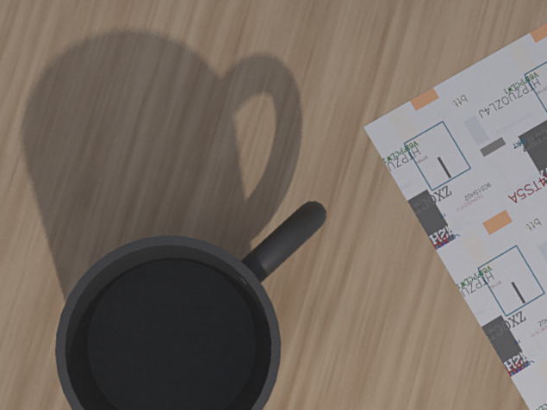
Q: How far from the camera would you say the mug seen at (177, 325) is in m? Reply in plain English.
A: The depth of the mug seen at (177, 325) is 0.417 meters.
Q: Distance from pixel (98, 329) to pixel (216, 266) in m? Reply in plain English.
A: The estimated distance from pixel (98, 329) to pixel (216, 266) is 0.059 meters.
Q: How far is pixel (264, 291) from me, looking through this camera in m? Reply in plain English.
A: The image puts pixel (264, 291) at a depth of 0.343 meters.
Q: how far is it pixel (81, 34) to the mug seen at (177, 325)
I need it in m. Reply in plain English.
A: The Euclidean distance from pixel (81, 34) to the mug seen at (177, 325) measures 0.120 meters.
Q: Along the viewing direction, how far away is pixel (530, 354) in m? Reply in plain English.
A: The distance between the camera and pixel (530, 354) comes out to 0.430 meters.
